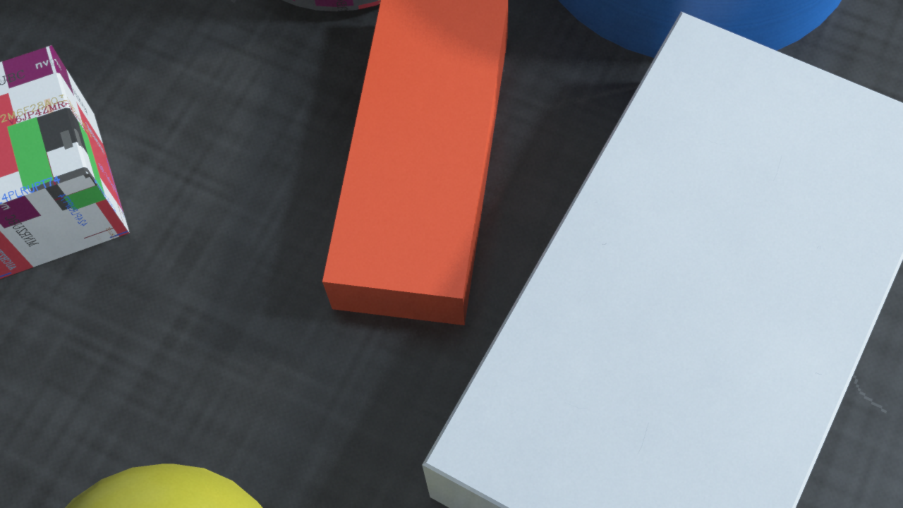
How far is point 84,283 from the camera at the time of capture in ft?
1.111

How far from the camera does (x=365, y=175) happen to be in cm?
32.7

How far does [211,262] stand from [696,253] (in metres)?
0.144

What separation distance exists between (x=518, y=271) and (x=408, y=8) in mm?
90

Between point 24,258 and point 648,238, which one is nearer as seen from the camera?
point 648,238

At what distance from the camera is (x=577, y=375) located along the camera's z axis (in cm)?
28.2

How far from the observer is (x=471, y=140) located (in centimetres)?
33.1

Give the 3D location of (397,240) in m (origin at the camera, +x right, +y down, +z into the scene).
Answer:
(-0.015, -0.004, 0.318)

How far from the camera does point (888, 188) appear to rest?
30.0cm

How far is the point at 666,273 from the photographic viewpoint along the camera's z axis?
292 millimetres

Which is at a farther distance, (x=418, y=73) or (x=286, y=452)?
(x=418, y=73)

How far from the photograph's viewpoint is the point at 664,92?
1.035 feet

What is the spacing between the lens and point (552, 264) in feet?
0.966

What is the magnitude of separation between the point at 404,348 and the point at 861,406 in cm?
13.0

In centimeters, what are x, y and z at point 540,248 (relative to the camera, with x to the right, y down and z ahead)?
(2.7, -0.2, 33.8)

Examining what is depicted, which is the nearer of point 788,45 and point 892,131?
point 892,131

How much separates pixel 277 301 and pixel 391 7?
0.099m
